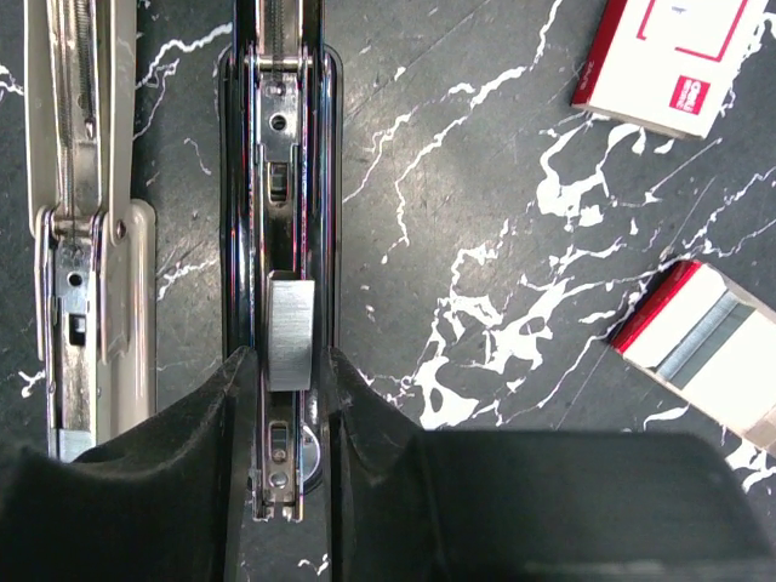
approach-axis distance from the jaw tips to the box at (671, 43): 6.9 centimetres
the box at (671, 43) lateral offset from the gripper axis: right by 11.2 centimetres
